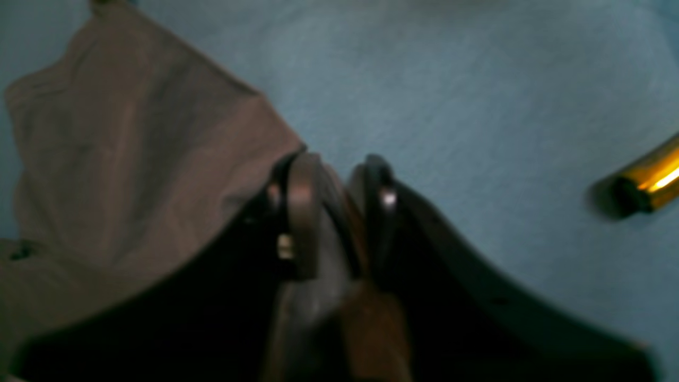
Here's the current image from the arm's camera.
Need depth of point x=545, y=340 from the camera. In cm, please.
4.5
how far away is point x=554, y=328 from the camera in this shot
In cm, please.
4.8
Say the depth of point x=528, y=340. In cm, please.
4.6
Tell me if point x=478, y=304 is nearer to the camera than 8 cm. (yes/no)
yes
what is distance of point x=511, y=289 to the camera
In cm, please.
5.7
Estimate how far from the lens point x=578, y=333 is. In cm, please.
4.6
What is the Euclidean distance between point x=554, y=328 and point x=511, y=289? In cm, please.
1.0
